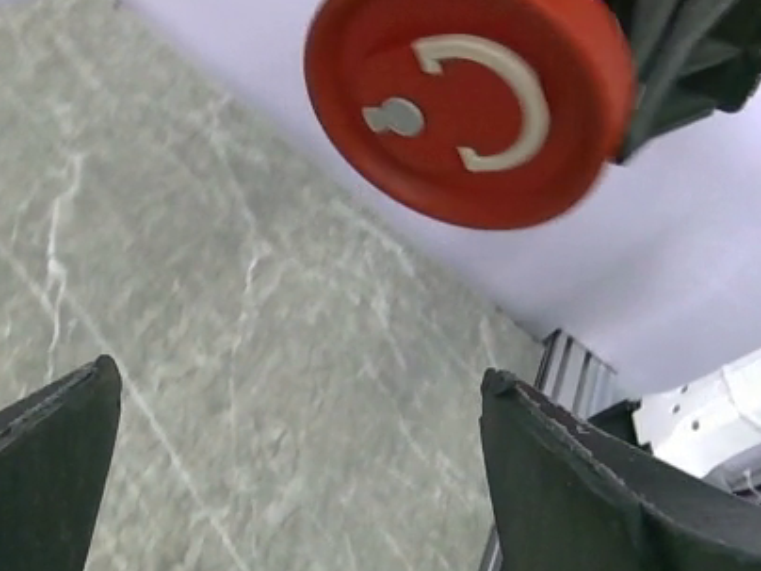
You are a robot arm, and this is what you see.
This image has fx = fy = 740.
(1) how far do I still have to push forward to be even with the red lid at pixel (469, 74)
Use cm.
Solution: Roughly 12.7 centimeters ahead of the tips.
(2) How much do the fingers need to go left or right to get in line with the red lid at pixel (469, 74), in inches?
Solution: For the red lid at pixel (469, 74): 2.0 inches right.
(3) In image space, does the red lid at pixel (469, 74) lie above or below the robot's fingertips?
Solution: In the picture, the red lid at pixel (469, 74) is above the robot's fingertips.
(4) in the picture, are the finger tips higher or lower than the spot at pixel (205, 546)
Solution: In the picture, the finger tips appear higher than the spot at pixel (205, 546).
